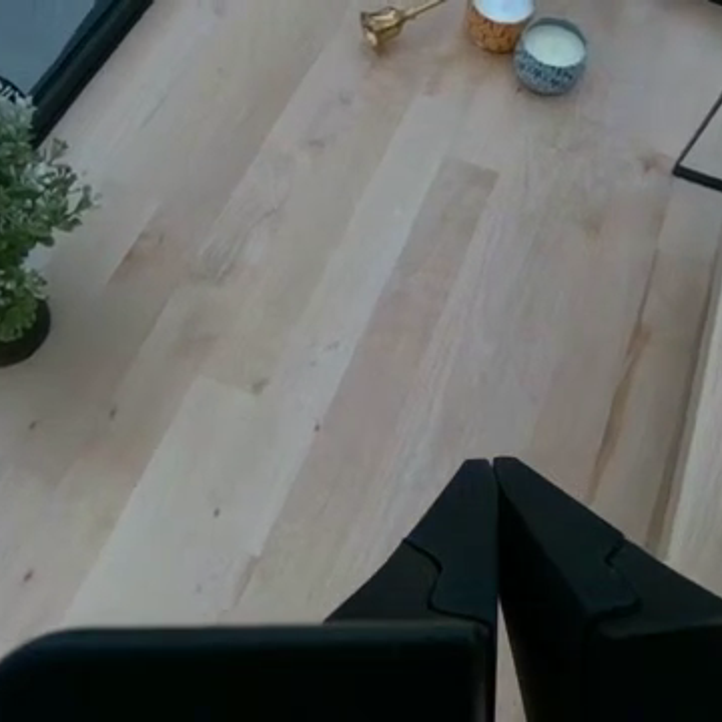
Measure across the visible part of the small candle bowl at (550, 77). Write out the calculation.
Real size ≈ 6.1 cm
Edges: (516, 57), (586, 57)
Size in pixels = 586 − 516 = 70 px
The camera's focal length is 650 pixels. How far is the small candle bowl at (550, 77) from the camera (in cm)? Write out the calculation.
Depth = focal length × real size / size in pixels = 650 × 6.1 / 70 = 56.6 cm
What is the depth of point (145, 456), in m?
0.43
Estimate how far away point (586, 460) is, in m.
0.45
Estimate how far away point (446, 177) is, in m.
0.53
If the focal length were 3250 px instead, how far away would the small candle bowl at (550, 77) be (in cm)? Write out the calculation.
Depth = focal length × real size / size in pixels = 3250 × 6.1 / 70 = 283.2 cm
